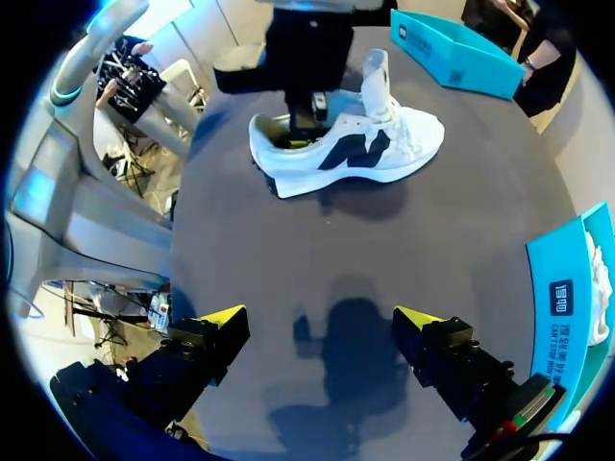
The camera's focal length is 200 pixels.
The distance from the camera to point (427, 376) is 6.8 cm.
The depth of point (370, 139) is 22.5 cm.
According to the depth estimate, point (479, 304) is 21.1 cm from the camera.
